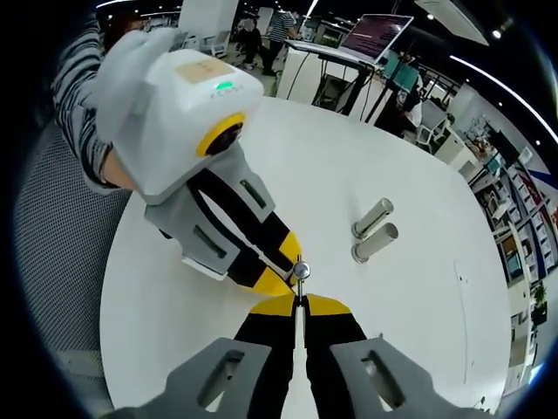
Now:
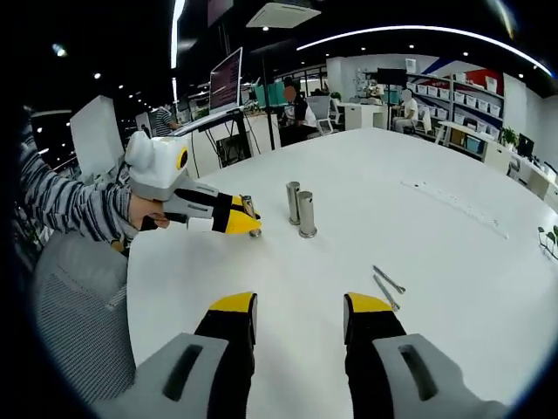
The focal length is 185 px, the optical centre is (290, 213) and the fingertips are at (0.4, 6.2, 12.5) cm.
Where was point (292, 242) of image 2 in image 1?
[341, 252]
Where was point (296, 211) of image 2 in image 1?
[366, 226]
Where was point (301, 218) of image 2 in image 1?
[367, 238]
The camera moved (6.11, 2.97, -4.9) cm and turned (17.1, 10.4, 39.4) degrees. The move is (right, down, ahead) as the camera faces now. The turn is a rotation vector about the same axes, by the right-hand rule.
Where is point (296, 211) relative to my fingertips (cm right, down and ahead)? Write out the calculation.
In image 1: (366, 226)
Lens distortion: too large to triangulate
Depth by eye: about 27.7 cm
Right of the camera = (x - centre x) * depth / focal length = (296 - 290) * 27.7 / 185 = 0.9 cm
Down from the camera = (y - centre y) * depth / focal length = (211 - 213) * 27.7 / 185 = -0.3 cm
Offset = (right, down, depth) - fingertips = (0.9, -0.3, 27.7) - (0.4, 6.2, 12.5) = (0.5, -6.5, 15.2) cm
Between the fingers? no
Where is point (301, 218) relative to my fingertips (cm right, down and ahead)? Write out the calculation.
In image 1: (367, 238)
Lens distortion: too large to triangulate
Depth by eye: about 24.9 cm
Right of the camera = (x - centre x) * depth / focal length = (301 - 290) * 24.9 / 185 = 1.5 cm
Down from the camera = (y - centre y) * depth / focal length = (218 - 213) * 24.9 / 185 = 0.7 cm
Offset = (right, down, depth) - fingertips = (1.5, 0.7, 24.9) - (0.4, 6.2, 12.5) = (1.1, -5.5, 12.4) cm
Between the fingers? no
